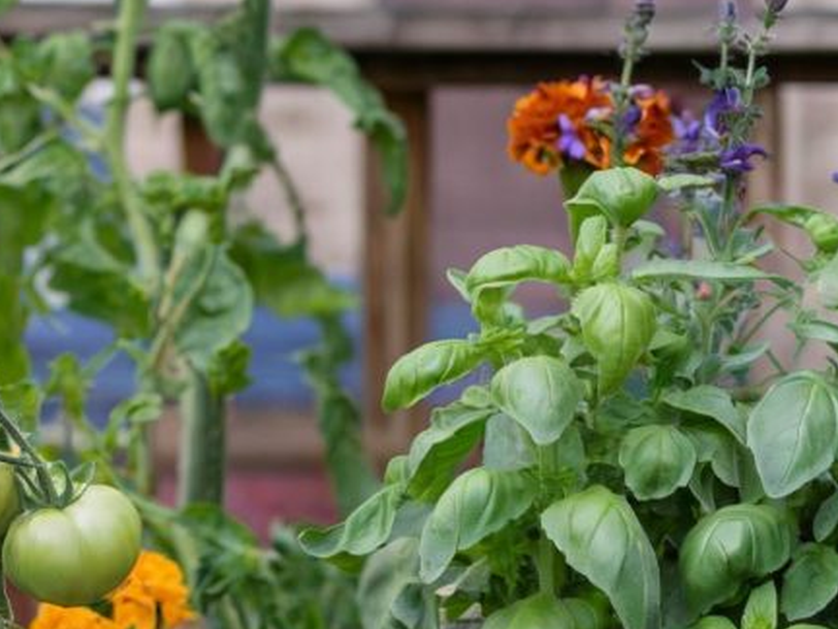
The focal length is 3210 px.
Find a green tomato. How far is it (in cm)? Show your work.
Position in the image: (76, 548)
Edge pixels: (6, 575), (142, 521)
Apparent size = sqrt((142 - 6)^2 + (575 - 521)^2) = 146 px
True size: about 4.8 cm
Depth = focal length * true size / apparent size = 3210 * 4.8 / 146 = 105.5 cm
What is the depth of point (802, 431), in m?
1.068
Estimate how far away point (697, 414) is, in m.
1.146
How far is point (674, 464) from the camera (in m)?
1.091
